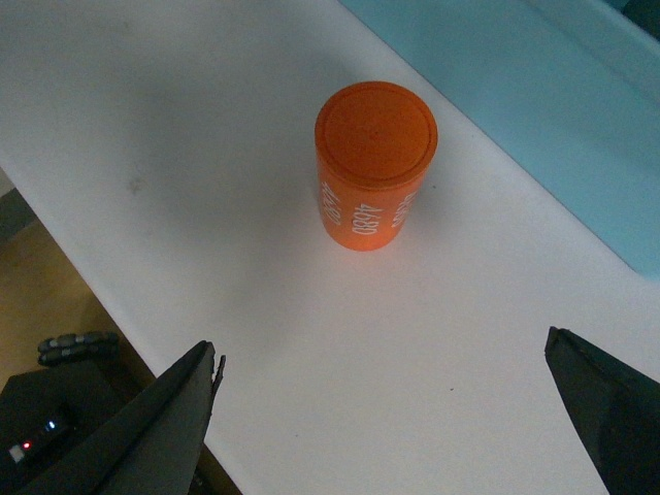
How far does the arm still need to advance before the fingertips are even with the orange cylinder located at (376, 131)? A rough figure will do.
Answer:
3in.
